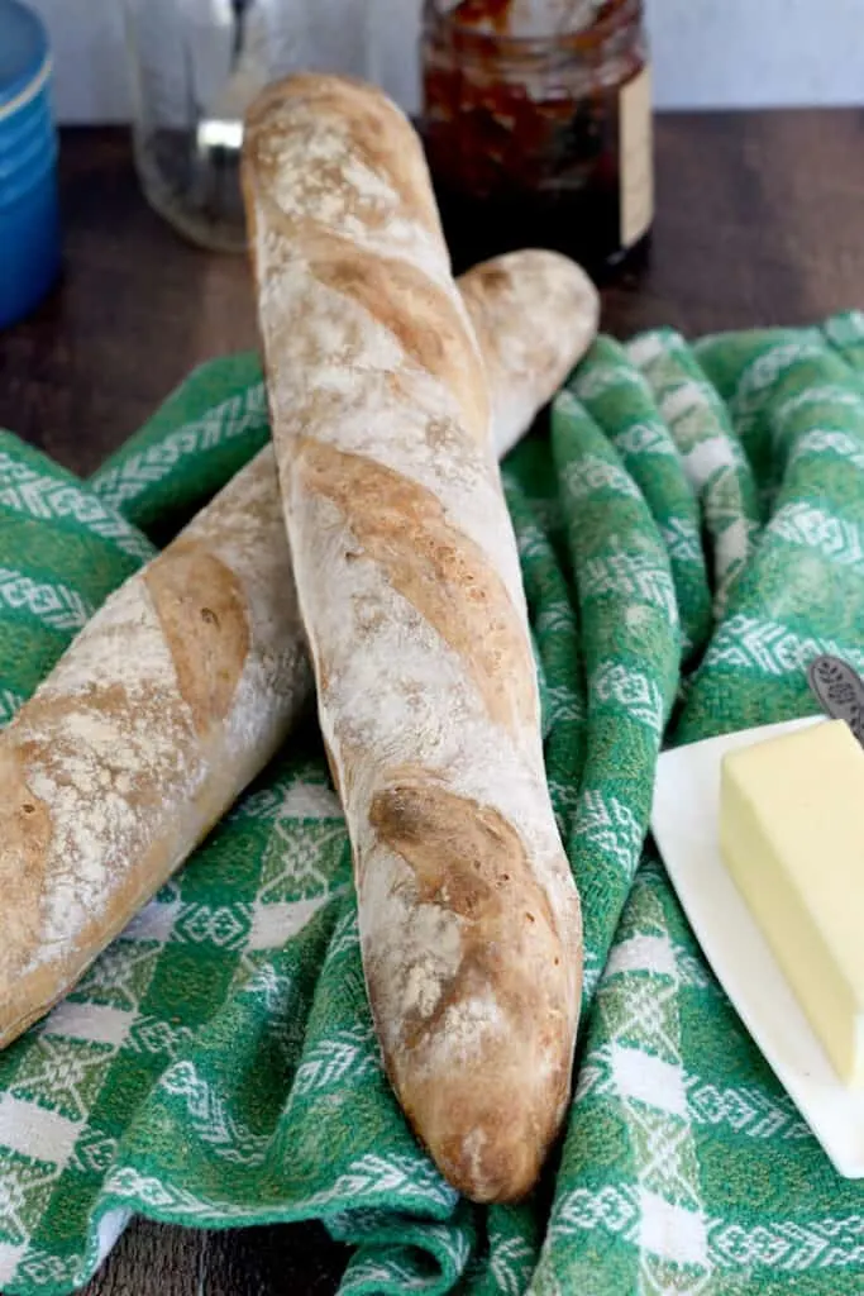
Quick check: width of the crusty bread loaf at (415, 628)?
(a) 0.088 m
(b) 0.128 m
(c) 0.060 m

c

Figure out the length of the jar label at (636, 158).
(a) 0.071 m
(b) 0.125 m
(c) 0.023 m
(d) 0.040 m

a

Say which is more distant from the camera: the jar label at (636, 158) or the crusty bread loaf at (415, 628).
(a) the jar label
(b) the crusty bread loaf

a

